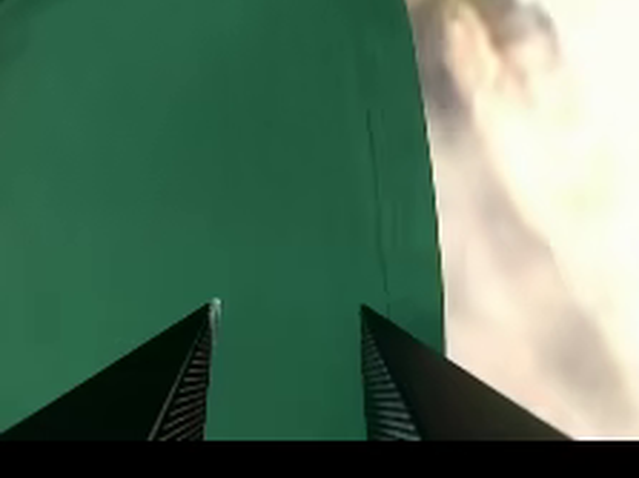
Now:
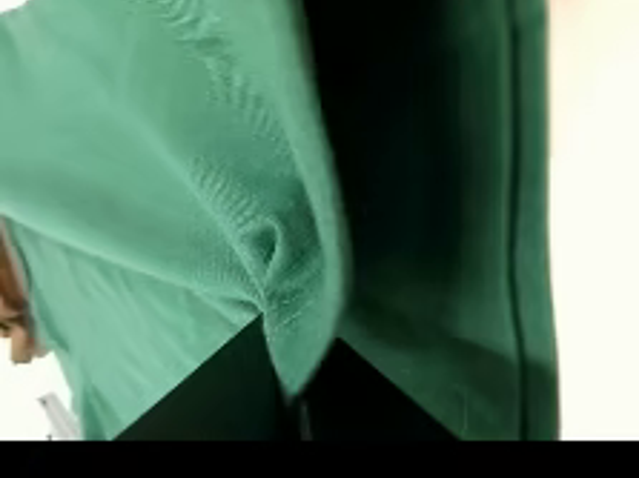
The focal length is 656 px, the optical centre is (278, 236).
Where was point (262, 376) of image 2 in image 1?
on the gripper
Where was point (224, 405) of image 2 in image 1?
on the gripper
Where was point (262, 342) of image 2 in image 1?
on the gripper
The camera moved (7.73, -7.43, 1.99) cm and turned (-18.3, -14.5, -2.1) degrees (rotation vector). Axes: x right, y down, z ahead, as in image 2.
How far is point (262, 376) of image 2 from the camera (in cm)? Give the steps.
In image 1: it moves with the camera, so can't triangulate
Depth by eye ~ 12.3 cm
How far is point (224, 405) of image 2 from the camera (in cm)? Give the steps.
In image 1: it moves with the camera, so can't triangulate
Depth by eye ~ 11.0 cm
